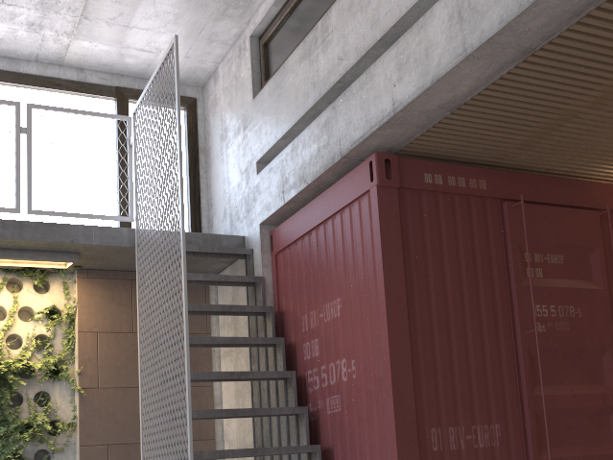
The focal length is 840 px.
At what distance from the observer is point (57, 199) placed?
8080mm

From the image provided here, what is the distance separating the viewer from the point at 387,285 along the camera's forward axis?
544cm

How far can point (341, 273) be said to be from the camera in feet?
19.9

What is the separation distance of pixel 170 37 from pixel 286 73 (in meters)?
1.62

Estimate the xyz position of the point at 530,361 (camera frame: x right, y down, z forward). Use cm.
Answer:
(156, 91, 573)

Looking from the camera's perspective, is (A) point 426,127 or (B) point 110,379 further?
(B) point 110,379

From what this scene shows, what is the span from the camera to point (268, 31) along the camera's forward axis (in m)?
7.57

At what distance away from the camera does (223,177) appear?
326 inches

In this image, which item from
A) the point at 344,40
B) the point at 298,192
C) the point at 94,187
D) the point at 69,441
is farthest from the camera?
the point at 94,187

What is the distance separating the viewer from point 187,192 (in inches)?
340

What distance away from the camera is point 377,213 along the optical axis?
5577 mm

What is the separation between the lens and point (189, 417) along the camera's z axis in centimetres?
546

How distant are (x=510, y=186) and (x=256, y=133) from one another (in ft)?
7.95

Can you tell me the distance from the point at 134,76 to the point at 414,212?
13.5 feet

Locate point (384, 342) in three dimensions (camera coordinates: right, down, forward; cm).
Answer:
(50, 72, 537)

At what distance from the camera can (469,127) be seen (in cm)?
552

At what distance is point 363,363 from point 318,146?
166 centimetres

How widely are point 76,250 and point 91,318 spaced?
793 millimetres

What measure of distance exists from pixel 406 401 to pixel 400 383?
122 millimetres

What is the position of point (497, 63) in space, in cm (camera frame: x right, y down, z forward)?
(105, -90, 467)

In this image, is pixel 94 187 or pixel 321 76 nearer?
pixel 321 76

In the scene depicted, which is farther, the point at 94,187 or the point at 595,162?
the point at 94,187

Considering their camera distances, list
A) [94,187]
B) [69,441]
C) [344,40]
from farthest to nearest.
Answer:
1. [94,187]
2. [69,441]
3. [344,40]
